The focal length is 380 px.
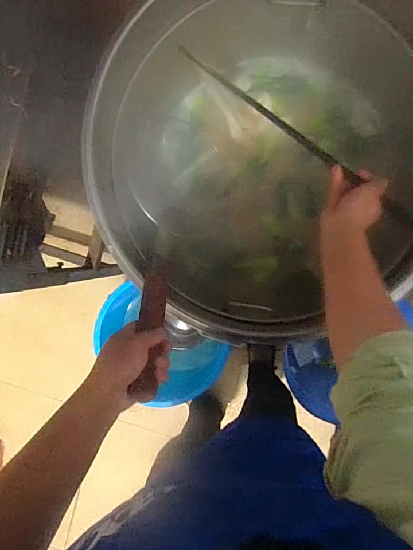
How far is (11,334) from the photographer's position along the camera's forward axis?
162.1 cm

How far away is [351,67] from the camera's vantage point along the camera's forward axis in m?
0.70

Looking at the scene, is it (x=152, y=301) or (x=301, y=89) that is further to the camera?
(x=301, y=89)

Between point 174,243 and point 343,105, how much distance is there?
425mm

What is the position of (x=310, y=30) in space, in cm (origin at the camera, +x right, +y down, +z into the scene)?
(18.2, -42.6, 68.1)

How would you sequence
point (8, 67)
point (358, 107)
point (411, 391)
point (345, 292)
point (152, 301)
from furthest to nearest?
point (358, 107) > point (8, 67) > point (152, 301) > point (345, 292) > point (411, 391)

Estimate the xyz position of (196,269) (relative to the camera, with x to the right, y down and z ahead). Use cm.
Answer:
(-1.9, -1.1, 80.4)

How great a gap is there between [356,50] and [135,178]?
1.496ft

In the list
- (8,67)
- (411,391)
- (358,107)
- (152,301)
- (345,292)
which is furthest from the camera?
(358,107)

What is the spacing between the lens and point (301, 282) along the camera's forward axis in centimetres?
76.8

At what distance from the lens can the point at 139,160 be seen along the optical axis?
0.74 meters

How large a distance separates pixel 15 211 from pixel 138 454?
104.0 cm

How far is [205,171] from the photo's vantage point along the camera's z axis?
78.2 centimetres

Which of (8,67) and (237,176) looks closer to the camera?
(8,67)

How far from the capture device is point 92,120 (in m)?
0.55

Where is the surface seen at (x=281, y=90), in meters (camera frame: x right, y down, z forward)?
(0.149, -0.363, 0.764)

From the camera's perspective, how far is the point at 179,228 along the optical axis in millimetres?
792

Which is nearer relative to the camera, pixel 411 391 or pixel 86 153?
pixel 411 391

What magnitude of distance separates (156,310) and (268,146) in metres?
0.44

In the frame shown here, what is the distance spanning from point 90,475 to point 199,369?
64.7cm

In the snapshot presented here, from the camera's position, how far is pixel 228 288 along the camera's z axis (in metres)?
0.80

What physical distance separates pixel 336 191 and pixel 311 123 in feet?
1.04

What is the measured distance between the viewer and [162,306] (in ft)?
1.69
